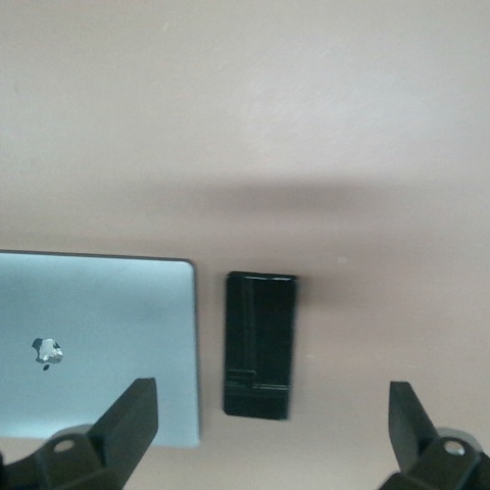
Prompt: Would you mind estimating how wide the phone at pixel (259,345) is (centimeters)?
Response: about 7 cm

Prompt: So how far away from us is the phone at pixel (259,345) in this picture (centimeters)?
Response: about 40 cm

